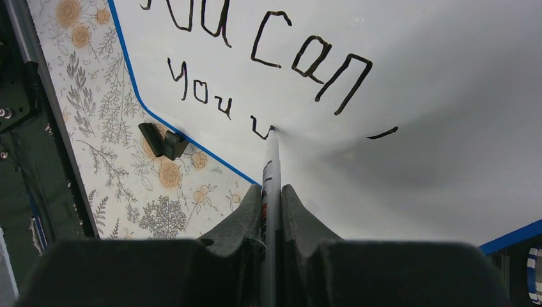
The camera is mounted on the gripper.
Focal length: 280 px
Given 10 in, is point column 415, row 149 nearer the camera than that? yes
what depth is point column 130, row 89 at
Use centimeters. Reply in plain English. From the lens, point column 130, row 89 is about 31.9 cm away.
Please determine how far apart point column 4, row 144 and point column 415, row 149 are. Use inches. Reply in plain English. distance from point column 4, row 144 to point column 415, row 149 is roughly 19.0 in
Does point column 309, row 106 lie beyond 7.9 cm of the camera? yes
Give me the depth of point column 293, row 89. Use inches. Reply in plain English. The estimated depth of point column 293, row 89 from the camera is 6.4 in.
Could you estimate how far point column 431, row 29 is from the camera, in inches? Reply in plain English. Point column 431, row 29 is at a depth of 4.2 in.
